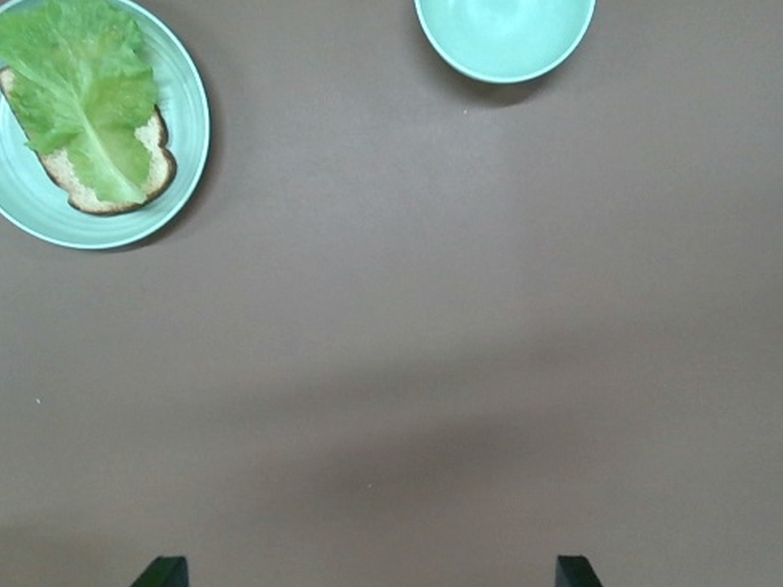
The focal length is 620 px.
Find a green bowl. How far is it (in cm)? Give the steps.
Position in the image: (506, 8)
Endpoints: (417, 13), (591, 13)
Span in the image = 591 − 417 = 174 px
True span ≈ 13.0 cm
Depth = focal length × true span / span in the image = 620 × 13.0 / 174 = 46.3 cm
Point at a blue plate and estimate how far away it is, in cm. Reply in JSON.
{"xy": [7, 169], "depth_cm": 50.1}
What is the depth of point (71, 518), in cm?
56.2
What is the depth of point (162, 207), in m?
0.511
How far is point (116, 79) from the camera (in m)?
0.475
